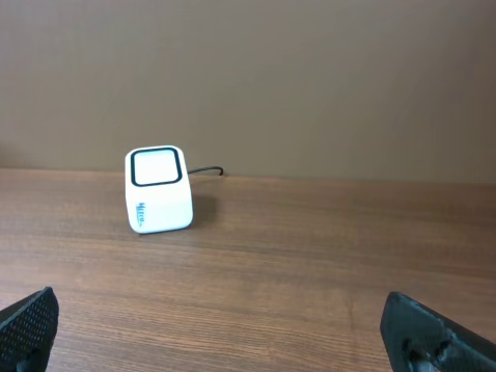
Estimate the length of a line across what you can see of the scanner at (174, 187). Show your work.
Physical size ~ 13.1 cm
Edge pixels: (174, 145), (174, 230)
Size in pixels = 230 - 145 = 85 px
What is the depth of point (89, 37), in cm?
56.8
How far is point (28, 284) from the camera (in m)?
0.383
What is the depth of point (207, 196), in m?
0.561
